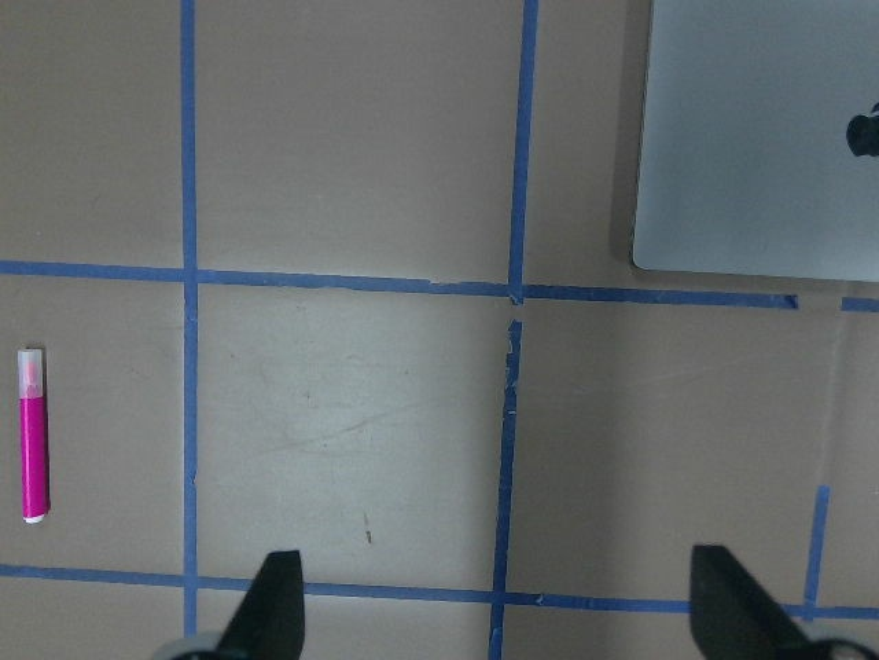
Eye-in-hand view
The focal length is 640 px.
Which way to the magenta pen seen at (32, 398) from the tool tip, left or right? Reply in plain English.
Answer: Aligning the TCP with the magenta pen seen at (32, 398) requires a shift to the left.
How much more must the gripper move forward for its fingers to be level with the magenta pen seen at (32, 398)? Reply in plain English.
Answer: The fingertips would draw even with the magenta pen seen at (32, 398) after a forward move of 12.3 in.
